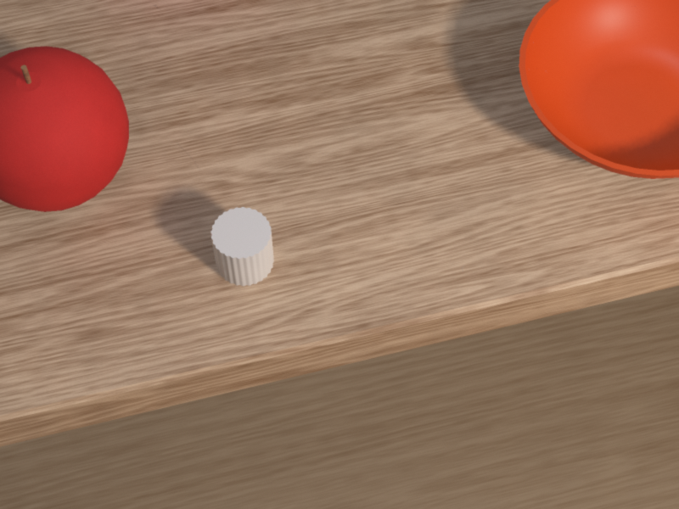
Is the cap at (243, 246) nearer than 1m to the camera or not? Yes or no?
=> yes
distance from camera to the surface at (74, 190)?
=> 0.569m
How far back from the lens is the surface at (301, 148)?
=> 0.626m
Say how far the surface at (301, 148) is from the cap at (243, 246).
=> 0.081m
